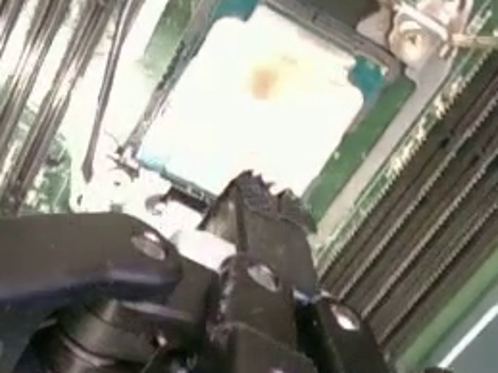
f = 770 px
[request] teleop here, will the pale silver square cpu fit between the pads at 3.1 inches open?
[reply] yes
